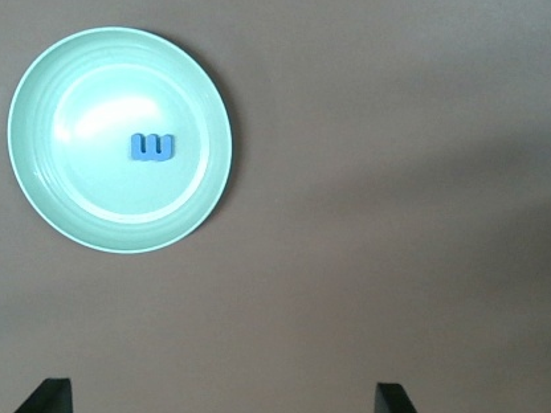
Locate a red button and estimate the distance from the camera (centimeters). Not in the image
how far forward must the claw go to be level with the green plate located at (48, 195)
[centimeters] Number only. 31.7
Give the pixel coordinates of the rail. Not in the image
